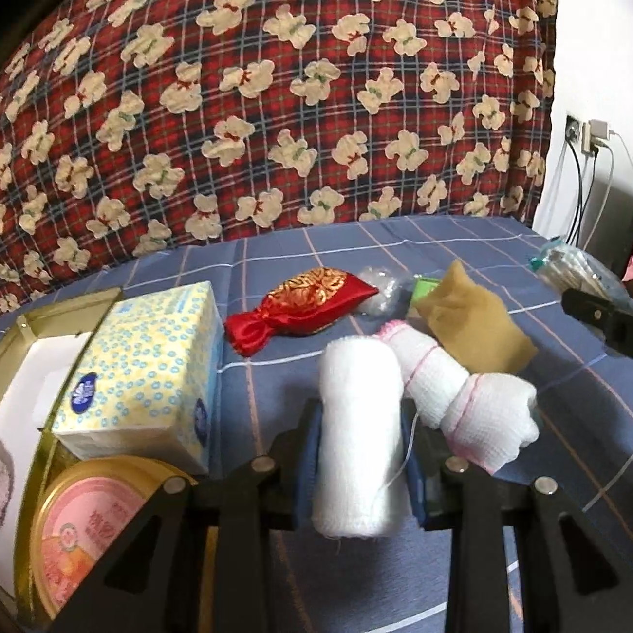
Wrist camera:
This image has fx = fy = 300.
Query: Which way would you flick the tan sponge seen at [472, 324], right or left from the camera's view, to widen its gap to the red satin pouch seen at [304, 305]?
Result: right
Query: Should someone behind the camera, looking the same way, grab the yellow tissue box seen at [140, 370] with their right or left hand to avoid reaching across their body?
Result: left
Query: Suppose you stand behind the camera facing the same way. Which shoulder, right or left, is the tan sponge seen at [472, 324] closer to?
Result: right
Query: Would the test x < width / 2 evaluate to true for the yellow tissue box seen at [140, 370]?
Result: yes
